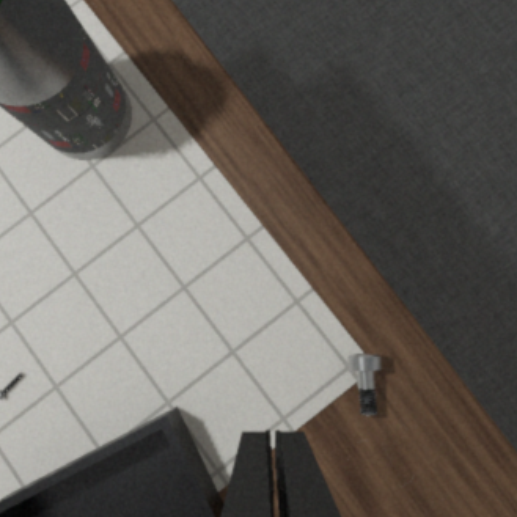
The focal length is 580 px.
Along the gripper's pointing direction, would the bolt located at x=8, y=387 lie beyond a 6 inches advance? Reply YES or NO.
YES.

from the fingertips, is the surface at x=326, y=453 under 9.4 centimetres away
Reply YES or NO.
NO.

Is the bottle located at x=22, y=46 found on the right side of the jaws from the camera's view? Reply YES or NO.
NO.

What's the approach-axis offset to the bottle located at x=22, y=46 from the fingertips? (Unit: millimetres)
Around 138 millimetres.

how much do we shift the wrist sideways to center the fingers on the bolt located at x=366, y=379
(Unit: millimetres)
Right by 60 millimetres.

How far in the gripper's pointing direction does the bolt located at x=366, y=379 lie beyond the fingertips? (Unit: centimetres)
Around 19.0 centimetres.

